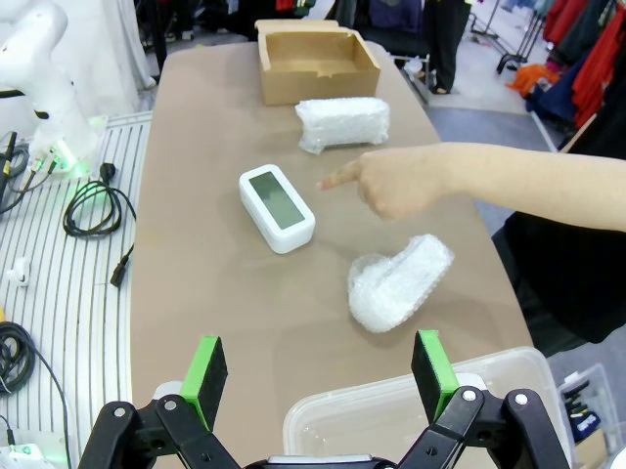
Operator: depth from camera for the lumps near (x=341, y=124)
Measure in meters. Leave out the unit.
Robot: 0.61
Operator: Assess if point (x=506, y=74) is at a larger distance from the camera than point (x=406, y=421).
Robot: yes
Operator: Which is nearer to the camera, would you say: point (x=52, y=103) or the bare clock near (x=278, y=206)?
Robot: bare clock near (x=278, y=206)
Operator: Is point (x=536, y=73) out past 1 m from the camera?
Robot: yes
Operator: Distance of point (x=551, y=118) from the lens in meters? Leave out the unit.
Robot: 2.43
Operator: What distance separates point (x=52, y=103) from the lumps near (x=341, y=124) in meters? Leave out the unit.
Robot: 0.64
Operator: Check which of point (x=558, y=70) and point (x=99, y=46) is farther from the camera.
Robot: point (x=558, y=70)
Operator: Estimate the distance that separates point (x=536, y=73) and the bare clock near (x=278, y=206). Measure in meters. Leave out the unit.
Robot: 3.06
